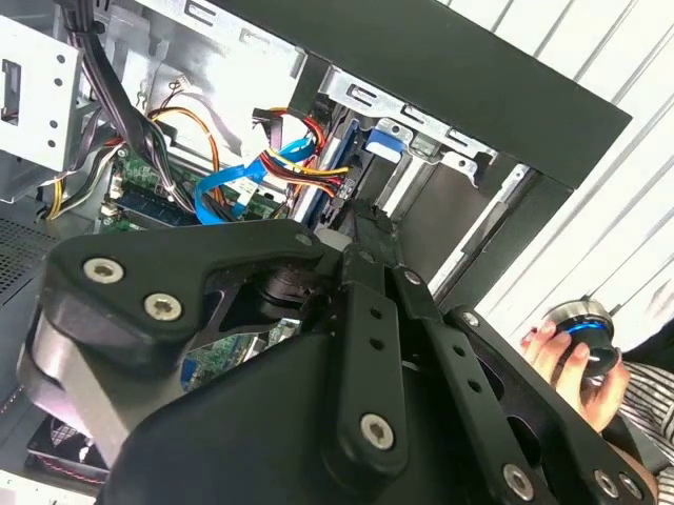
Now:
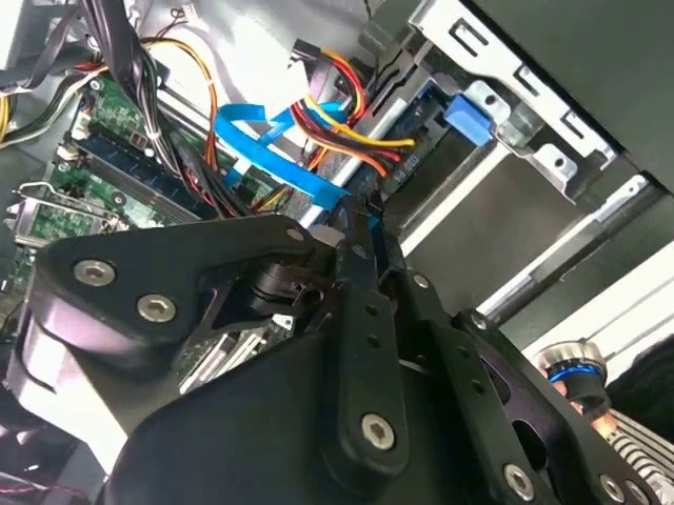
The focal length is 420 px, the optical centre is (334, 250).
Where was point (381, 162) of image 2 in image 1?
[330, 187]
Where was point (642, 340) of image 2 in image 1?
[645, 288]
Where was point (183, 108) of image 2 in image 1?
[192, 157]
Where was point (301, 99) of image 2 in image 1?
[264, 150]
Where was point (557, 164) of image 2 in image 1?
[461, 165]
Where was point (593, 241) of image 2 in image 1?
[501, 218]
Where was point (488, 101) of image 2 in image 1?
[394, 130]
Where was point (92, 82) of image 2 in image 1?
[118, 151]
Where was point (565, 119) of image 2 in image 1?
[449, 135]
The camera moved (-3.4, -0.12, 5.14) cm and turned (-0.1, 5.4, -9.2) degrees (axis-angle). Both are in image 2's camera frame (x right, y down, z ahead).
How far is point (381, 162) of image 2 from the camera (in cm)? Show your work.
Same point in image 1: (330, 187)
Lens distortion: small
Corrected for the turn = (330, 187) rotated by (0.1, -5.4, 9.2) degrees = (301, 183)
Parallax in x = 301 − 381 = -80 px
Pixels from centre = 301 − 334 = -33 px
Depth = (focal length × move right − pixels from centre × move ahead) / parallax = (420 × (-3.4) − (-33) × 5.14) / (-80) = (-1428 − (-169.62)) / (-80) = -1258.38 / (-80) = 15.7 cm
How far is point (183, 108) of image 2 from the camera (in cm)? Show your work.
Same point in image 1: (192, 157)
Lens distortion: small
Corrected for the turn = (192, 157) rotated by (0.1, -5.4, 9.2) degrees = (164, 127)
Parallax in x = 164 − 183 = -19 px
Pixels from centre = 164 − 334 = -170 px
Depth = (focal length × move right − pixels from centre × move ahead) / parallax = (420 × (-3.4) − (-170) × 5.14) / (-19) = (-1428 − (-873.8)) / (-19) = -554.2 / (-19) = 29.2 cm
